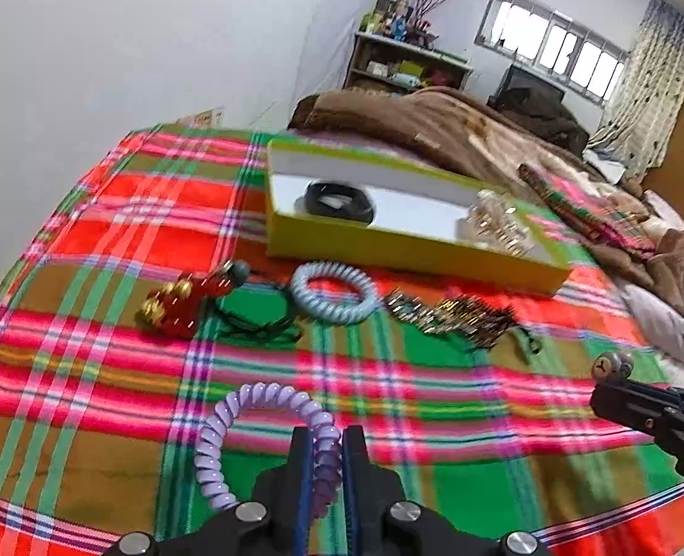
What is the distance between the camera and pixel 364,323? Maybe 23.0 centimetres.
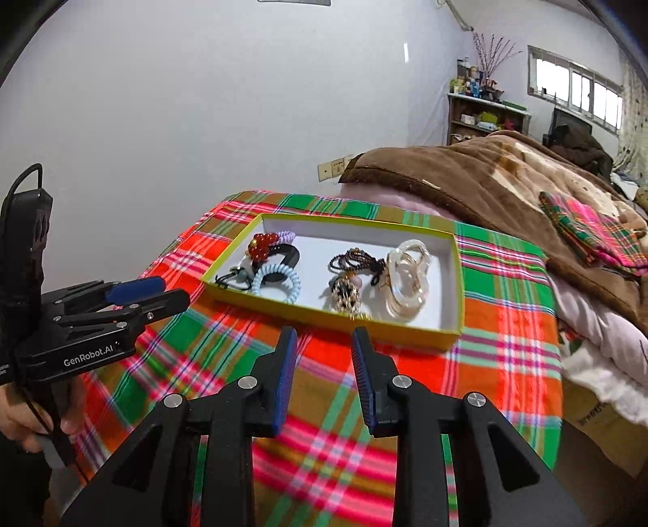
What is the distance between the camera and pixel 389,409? Maybe 7.0 centimetres.
